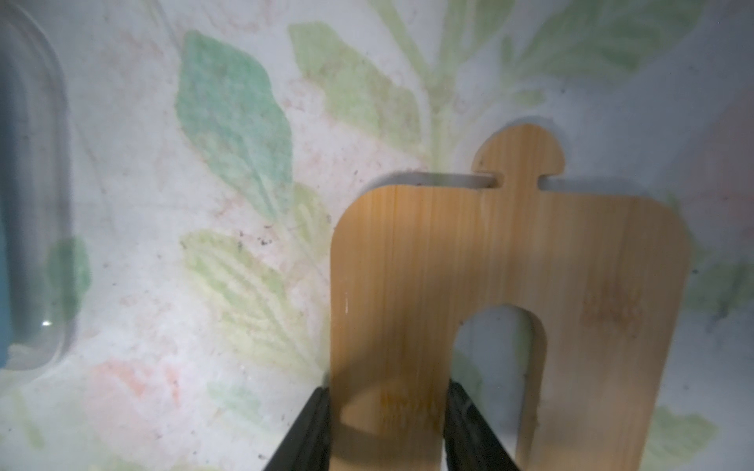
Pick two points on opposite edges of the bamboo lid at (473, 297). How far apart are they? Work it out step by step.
Actual size ≈ 11.1 cm
Endpoints: (331, 297), (682, 297)
Apparent size = 682 − 331 = 351 px
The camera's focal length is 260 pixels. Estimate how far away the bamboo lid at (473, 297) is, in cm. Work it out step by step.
Distance = focal length × actual size ÷ apparent size = 260 × 11.1 ÷ 351 = 8.2 cm
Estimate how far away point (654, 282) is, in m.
0.083
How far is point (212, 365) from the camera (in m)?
0.095
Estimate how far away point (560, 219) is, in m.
0.079
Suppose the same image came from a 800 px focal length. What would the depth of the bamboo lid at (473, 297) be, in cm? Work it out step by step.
Distance = focal length × actual size ÷ apparent size = 800 × 11.1 ÷ 351 = 25.3 cm
